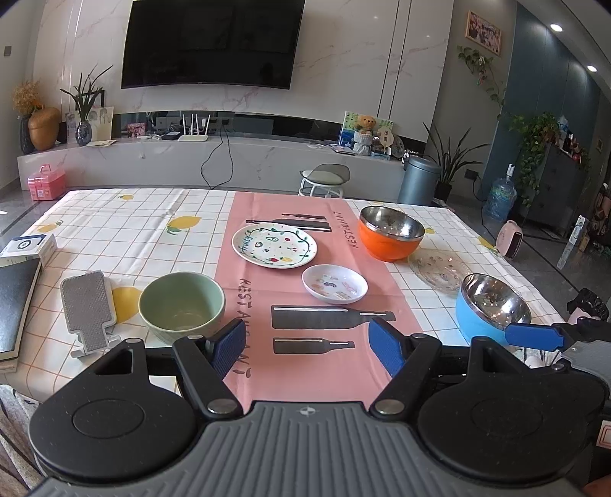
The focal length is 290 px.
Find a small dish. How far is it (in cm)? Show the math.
Pixel: (332, 283)
Edges: (302, 278), (367, 291)
Apparent size = √((367 - 302)² + (291 - 278)²) = 66 px
Real size ≈ 9.9 cm
Distance from the camera = focal length × real size / apparent size = 290 × 9.9 / 66 = 43.5 cm
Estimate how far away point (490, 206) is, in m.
2.325
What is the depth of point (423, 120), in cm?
197.5
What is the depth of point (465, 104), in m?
1.927
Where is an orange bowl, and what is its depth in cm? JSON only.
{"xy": [391, 235], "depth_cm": 47.0}
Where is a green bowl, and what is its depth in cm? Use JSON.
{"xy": [181, 304], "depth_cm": 32.1}
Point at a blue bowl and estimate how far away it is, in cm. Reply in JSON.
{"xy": [488, 306], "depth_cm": 36.4}
